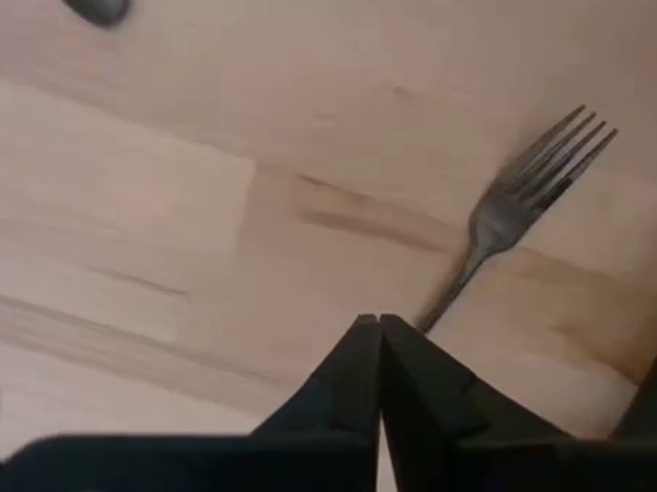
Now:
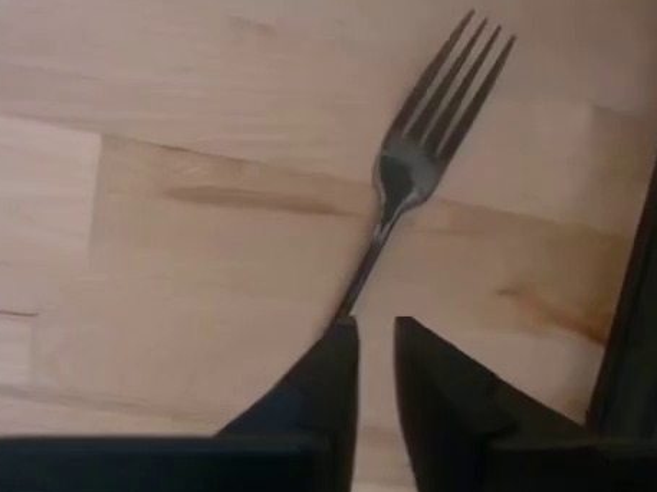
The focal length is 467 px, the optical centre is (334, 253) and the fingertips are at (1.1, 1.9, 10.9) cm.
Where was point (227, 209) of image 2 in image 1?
[346, 233]
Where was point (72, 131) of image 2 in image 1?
[233, 157]
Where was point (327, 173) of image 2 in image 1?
[431, 215]
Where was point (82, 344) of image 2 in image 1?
[217, 319]
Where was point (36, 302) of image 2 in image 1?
[187, 284]
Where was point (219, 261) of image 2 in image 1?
[332, 272]
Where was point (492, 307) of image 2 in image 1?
[546, 339]
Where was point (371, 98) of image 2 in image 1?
[480, 157]
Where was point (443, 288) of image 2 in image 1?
[510, 319]
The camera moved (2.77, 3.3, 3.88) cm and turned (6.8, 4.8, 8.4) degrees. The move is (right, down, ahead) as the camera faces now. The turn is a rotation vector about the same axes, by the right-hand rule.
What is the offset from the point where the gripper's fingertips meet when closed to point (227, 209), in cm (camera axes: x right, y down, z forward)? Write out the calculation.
Same point in image 1: (346, 233)
Lens distortion: small
Without the rotation = (346, 233) rotated by (-6.8, -4.8, -8.4) degrees = (308, 290)
Shift in x = 308 - 227 = 81 px
Pixels from centre = 308 - 334 = -26 px
Depth = (focal length * move right - pixels from centre * move ahead) / shift = (467 * 2.77 - (-26) * 3.88) / 81 = (1293.59 - (-100.88)) / 81 = 1394.47 / 81 = 17.2 cm
Right of the camera = (x - centre x) * depth / focal length = (227 - 334) * 17.2 / 467 = -3.9 cm
Down from the camera = (y - centre y) * depth / focal length = (209 - 253) * 17.2 / 467 = -1.6 cm
Offset = (right, down, depth) - fingertips = (-3.9, -1.6, 17.2) - (1.1, 1.9, 10.9) = (-5.0, -3.5, 6.3) cm
Is that point where the fingertips would close? no
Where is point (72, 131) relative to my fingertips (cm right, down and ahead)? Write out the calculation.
Same point in image 1: (233, 157)
Lens distortion: small
Without the rotation = (233, 157) rotated by (-6.8, -4.8, -8.4) degrees = (184, 231)
Shift in x = 184 - 72 = 112 px
Pixels from centre = 184 - 334 = -150 px
Depth = (focal length * move right - pixels from centre * move ahead) / shift = (467 * 2.77 - (-150) * 3.88) / 112 = (1293.59 - (-582)) / 112 = 1875.59 / 112 = 16.7 cm
Right of the camera = (x - centre x) * depth / focal length = (72 - 334) * 16.7 / 467 = -9.4 cm
Down from the camera = (y - centre y) * depth / focal length = (131 - 253) * 16.7 / 467 = -4.4 cm
Offset = (right, down, depth) - fingertips = (-9.4, -4.4, 16.7) - (1.1, 1.9, 10.9) = (-10.5, -6.3, 5.8) cm
Is that point where the fingertips would close? no
